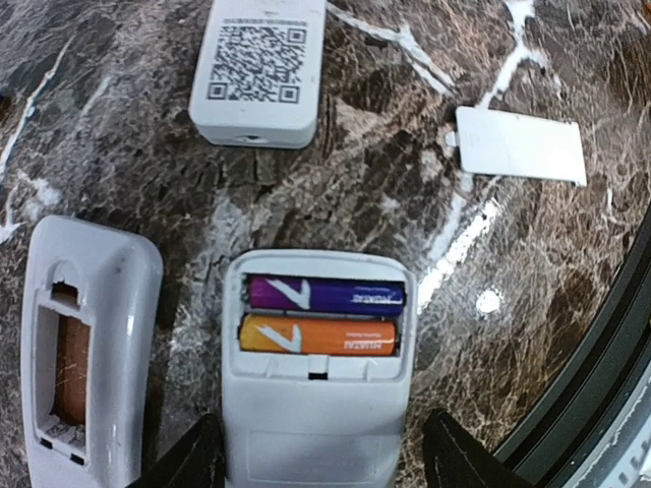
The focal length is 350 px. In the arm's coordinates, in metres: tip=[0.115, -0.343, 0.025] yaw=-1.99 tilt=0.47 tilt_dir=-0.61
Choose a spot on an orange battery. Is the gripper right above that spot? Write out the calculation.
Orange battery: pixel (262, 334)
Spot straight below the gripper: (325, 430)
Error right in the image ≈ -0.016 m
Error up in the image ≈ 0.031 m
Image right, in the arm's axes = (cos(yaw), sin(yaw)) = (cos(-1.99), sin(-1.99)) = (-0.407, -0.913)
Image up, in the arm's axes = (-sin(yaw), cos(yaw)) = (0.913, -0.407)
Move = error right × image right + error up × image up = -0.016 × (-0.407, -0.913) + 0.031 × (0.913, -0.407) = (0.035, 0.002) m
Target = tip + move = (0.115, -0.343) + (0.035, 0.002) = (0.150, -0.341) m
Length of the move = √(0.035² + 0.002²) = 0.035 m
Lined up (within 0.02 m)? 0.035 ≥ 0.02, so no
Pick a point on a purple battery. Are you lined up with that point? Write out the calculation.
Purple battery: pixel (270, 292)
Spot straight below the gripper: (325, 430)
Error right in the image ≈ -0.014 m
Error up in the image ≈ 0.042 m
Image right, in the arm's axes = (cos(yaw), sin(yaw)) = (cos(-1.99), sin(-1.99)) = (-0.407, -0.913)
Image up, in the arm's axes = (-sin(yaw), cos(yaw)) = (0.913, -0.407)
Move = error right × image right + error up × image up = -0.014 × (-0.407, -0.913) + 0.042 × (0.913, -0.407) = (0.044, -0.004) m
Target = tip + move = (0.115, -0.343) + (0.044, -0.004) = (0.159, -0.347) m
Length of the move = √(0.044² + (-0.004)²) = 0.044 m
Lined up (within 0.02 m)? 0.044 ≥ 0.02, so no
